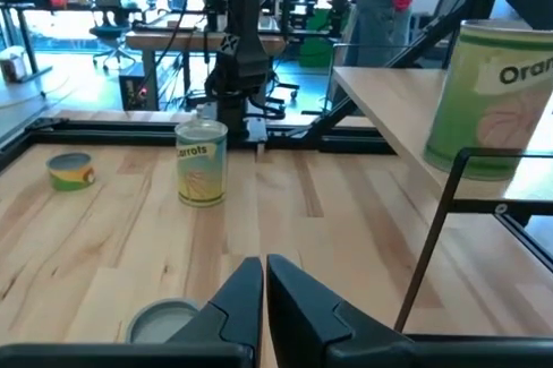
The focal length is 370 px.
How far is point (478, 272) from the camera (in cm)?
39.7
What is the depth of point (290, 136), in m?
0.66
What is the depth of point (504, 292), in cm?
37.2
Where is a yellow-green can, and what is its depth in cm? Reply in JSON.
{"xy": [200, 131], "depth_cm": 46.5}
